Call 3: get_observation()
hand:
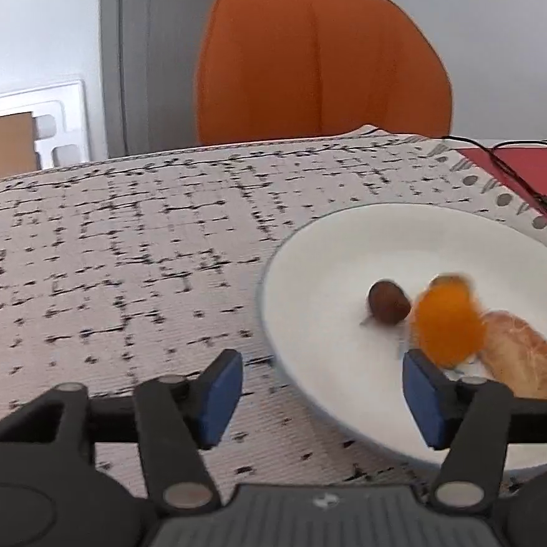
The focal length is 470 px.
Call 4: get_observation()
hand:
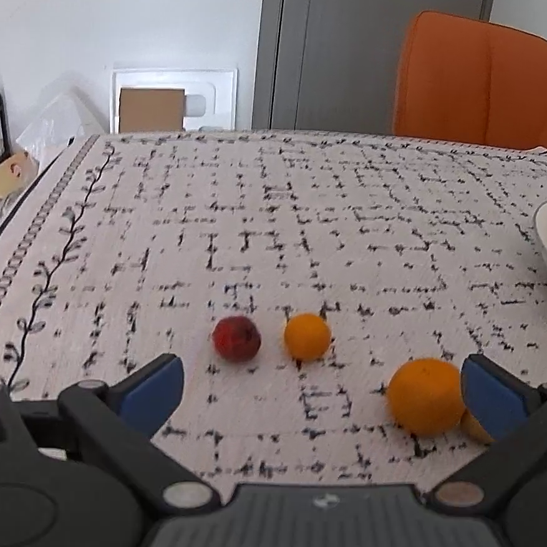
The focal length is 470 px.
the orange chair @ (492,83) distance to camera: 82.7cm
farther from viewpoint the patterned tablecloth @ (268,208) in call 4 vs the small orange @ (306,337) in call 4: The patterned tablecloth
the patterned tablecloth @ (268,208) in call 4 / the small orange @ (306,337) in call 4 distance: 15.9cm
